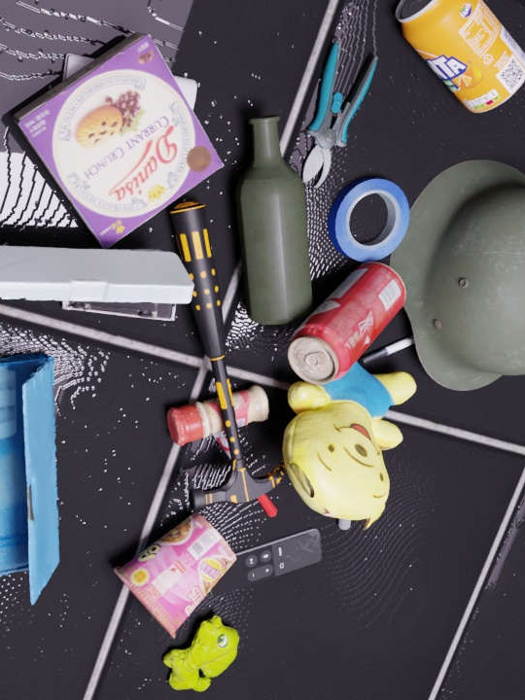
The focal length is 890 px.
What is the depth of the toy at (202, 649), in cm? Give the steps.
Edges: (231, 626), (171, 687)
Actual size ~ 10.1 cm
Size in pixels = sqrt((231 - 171)**2 + (687 - 626)**2) = 86 px
Depth = focal length * actual size / size in pixels = 890 * 10.1 / 86 = 104.5 cm
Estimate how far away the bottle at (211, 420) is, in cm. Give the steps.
Edges: (168, 429), (268, 402)
Actual size ~ 11.2 cm
Size in pixels = sqrt((268 - 168)**2 + (429 - 402)**2) = 104 px
Depth = focal length * actual size / size in pixels = 890 * 11.2 / 104 = 95.8 cm
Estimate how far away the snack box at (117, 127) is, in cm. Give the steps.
Edges: (78, 72), (169, 206)
Actual size ~ 15.2 cm
Size in pixels = sqrt((169 - 78)**2 + (206 - 72)**2) = 162 px
Depth = focal length * actual size / size in pixels = 890 * 15.2 / 162 = 83.5 cm
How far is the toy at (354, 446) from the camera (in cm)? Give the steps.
Edges: (347, 371), (347, 527)
Actual size ~ 16.9 cm
Size in pixels = 527 - 371 = 156 px
Depth = focal length * actual size / size in pixels = 890 * 16.9 / 156 = 96.4 cm
